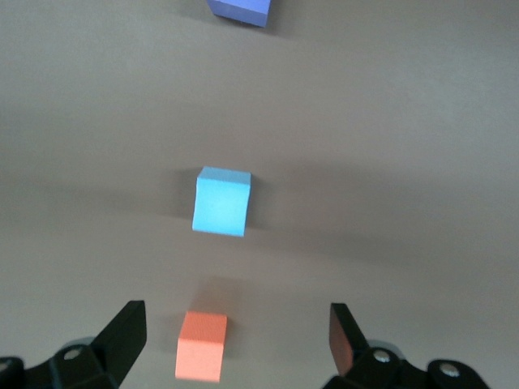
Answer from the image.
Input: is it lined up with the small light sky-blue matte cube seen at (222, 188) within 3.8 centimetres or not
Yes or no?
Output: no
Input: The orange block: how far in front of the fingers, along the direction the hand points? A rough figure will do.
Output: 25 centimetres
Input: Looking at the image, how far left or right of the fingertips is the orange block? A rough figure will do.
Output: 7 centimetres to the left
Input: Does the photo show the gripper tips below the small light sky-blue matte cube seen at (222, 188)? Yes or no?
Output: yes
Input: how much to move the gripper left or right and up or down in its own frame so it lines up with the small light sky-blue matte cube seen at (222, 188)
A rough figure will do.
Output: 3 centimetres to the left, then 5 centimetres up
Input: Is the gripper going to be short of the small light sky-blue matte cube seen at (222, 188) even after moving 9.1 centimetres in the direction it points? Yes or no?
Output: yes
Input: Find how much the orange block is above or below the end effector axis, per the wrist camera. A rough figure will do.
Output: 16 centimetres down
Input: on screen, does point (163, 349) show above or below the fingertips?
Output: below
